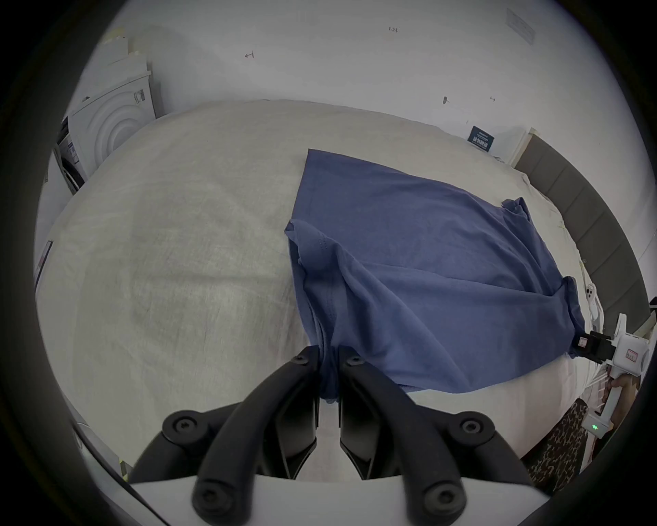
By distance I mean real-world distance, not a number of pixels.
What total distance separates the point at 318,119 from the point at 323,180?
35.3 centimetres

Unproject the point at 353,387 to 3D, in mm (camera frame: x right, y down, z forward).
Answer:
(10, 52, 70)

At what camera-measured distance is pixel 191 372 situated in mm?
117

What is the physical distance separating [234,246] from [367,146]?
1.137ft

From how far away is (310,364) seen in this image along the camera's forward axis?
8.6cm

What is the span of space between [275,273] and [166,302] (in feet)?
0.388

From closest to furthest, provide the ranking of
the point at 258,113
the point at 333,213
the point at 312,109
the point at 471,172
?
the point at 333,213
the point at 471,172
the point at 258,113
the point at 312,109

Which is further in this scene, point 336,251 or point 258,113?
point 258,113

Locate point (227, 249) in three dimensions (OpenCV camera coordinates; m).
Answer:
(-0.107, -0.015, 0.186)

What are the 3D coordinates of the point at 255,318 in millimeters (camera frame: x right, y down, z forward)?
(-62, 47, 153)

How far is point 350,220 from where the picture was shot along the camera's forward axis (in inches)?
8.86

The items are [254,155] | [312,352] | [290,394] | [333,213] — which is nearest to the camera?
[290,394]

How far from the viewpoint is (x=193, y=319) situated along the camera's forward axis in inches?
5.61

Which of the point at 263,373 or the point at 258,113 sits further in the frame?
the point at 258,113

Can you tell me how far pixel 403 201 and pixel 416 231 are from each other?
61mm

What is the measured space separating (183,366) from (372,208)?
270 mm

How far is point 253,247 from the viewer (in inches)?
7.57

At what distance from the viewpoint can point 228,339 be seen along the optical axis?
5.49 inches

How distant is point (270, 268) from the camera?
0.181 metres

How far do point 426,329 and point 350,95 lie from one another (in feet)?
3.376

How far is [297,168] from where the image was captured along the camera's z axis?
0.280 meters

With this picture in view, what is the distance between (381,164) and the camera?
0.324 metres

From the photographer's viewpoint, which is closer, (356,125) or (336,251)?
(336,251)
